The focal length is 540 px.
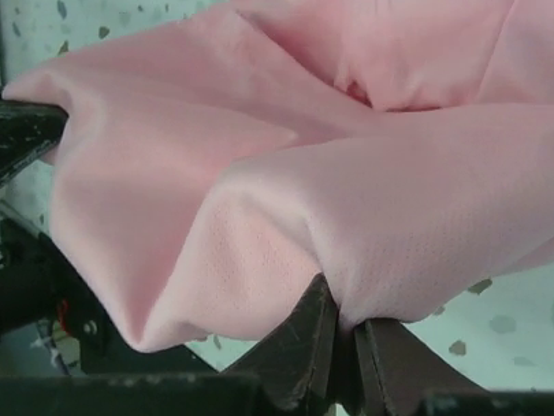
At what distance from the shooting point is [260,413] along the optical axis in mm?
35

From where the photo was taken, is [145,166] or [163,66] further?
[163,66]

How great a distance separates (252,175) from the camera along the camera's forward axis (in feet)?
0.493

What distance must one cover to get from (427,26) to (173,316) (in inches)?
6.61

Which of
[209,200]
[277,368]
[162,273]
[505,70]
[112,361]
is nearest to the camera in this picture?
[277,368]

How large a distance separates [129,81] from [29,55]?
0.339 metres

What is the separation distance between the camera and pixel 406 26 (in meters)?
0.247

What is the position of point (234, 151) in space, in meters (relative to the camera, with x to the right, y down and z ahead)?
(-0.015, -0.021, 0.209)

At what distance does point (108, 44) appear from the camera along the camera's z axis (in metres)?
0.260

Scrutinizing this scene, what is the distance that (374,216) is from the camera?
120 mm

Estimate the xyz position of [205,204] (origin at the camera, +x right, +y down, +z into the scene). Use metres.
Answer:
(-0.021, -0.001, 0.166)

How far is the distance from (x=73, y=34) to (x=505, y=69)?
0.365 m

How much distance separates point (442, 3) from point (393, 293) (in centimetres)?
17.3

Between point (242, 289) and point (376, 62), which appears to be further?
point (376, 62)

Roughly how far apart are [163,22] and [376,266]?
31.7 centimetres

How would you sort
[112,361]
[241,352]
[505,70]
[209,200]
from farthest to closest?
[112,361]
[241,352]
[505,70]
[209,200]

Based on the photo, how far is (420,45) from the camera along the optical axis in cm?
24.4

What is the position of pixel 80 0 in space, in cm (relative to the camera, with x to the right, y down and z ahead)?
(-15.1, -16.1, 44.2)

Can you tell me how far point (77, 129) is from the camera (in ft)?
0.745

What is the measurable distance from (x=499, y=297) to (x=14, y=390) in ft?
0.835

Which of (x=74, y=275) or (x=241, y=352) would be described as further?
(x=74, y=275)

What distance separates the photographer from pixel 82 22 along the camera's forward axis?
0.446 metres

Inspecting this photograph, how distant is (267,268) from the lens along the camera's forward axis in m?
0.156
